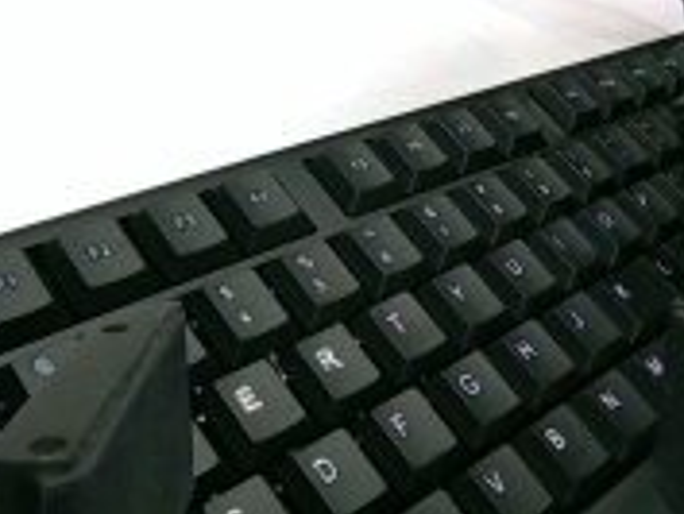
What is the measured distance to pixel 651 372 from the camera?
188 millimetres

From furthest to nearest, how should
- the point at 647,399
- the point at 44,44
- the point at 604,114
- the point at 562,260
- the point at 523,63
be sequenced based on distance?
the point at 523,63 → the point at 604,114 → the point at 44,44 → the point at 562,260 → the point at 647,399

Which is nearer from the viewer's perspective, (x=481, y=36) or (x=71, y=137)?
(x=71, y=137)

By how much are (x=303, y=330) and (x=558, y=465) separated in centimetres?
5.8

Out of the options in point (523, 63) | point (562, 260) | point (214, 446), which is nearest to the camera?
point (214, 446)

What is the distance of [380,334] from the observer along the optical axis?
171 mm

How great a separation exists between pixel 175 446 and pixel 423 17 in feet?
0.76

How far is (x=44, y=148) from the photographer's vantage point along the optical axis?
0.672 feet

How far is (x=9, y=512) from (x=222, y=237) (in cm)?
10.7

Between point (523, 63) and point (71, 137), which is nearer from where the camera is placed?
point (71, 137)

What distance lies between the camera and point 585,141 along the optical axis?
0.784ft

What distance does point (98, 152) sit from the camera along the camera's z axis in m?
0.21

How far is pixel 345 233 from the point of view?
0.19 m

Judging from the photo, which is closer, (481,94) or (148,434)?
(148,434)

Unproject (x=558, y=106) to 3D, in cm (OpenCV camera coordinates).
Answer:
(6.4, -4.4, 24.7)

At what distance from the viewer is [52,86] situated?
0.22 meters

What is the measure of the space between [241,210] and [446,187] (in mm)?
56

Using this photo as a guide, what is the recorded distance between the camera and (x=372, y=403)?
0.17 meters

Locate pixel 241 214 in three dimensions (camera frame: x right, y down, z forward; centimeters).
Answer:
(-2.1, -0.9, 17.9)

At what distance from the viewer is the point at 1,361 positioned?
14.5cm

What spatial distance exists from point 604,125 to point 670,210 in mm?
38

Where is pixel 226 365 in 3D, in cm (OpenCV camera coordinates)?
(-2.2, 2.1, 15.9)

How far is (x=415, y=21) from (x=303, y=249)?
146mm
